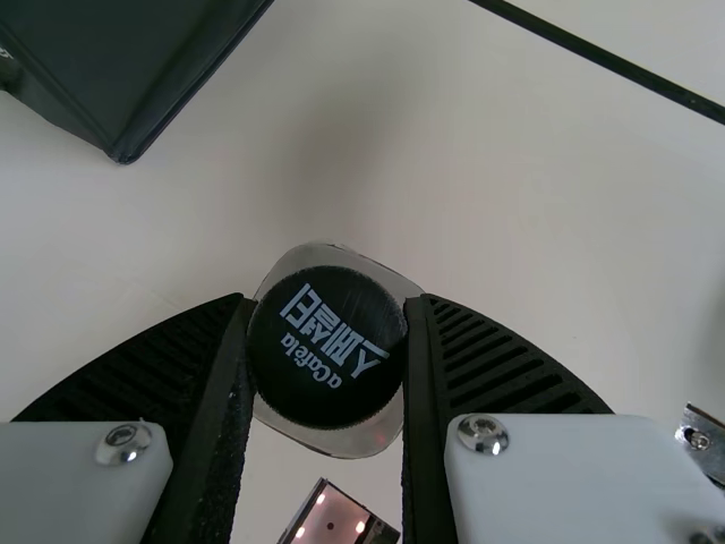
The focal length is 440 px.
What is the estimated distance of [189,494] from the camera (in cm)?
6.6

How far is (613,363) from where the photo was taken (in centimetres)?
29.8

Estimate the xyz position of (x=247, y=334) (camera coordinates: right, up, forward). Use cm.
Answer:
(-2.8, -1.7, 10.8)

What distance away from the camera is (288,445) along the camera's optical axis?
10.90 inches

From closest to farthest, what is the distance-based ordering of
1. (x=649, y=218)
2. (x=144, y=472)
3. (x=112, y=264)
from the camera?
(x=144, y=472) < (x=112, y=264) < (x=649, y=218)

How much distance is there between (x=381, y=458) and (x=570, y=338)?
0.15 m

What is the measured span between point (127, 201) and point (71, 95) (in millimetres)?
75

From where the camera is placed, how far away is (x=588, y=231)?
0.32 m

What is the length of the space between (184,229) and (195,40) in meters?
0.14

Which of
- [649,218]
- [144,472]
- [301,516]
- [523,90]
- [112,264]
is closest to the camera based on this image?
[144,472]

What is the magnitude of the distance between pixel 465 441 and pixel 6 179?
0.38 metres

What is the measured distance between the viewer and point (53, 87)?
0.26 meters

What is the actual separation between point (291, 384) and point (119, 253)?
0.839ft

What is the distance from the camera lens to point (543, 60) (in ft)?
1.19

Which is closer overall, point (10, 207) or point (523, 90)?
point (10, 207)

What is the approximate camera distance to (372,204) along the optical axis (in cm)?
32.3

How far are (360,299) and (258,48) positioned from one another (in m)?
0.32

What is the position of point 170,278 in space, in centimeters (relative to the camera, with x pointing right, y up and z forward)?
(-13.2, -0.9, 30.3)

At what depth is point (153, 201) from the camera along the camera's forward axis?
31.7 centimetres

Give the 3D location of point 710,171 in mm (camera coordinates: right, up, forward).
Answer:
(271, 73, 340)

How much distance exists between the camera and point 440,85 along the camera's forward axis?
1.156 feet

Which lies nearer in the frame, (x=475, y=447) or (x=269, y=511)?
(x=475, y=447)

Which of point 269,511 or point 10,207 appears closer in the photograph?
point 269,511
